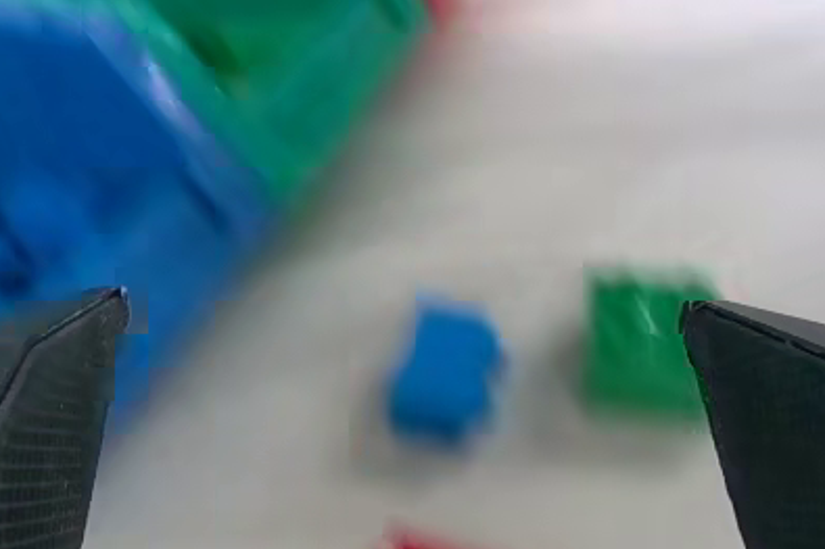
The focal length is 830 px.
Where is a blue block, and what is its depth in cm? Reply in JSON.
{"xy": [448, 372], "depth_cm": 19.9}
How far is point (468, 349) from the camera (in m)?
0.204
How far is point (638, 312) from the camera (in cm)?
20.4
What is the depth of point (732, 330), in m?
0.091
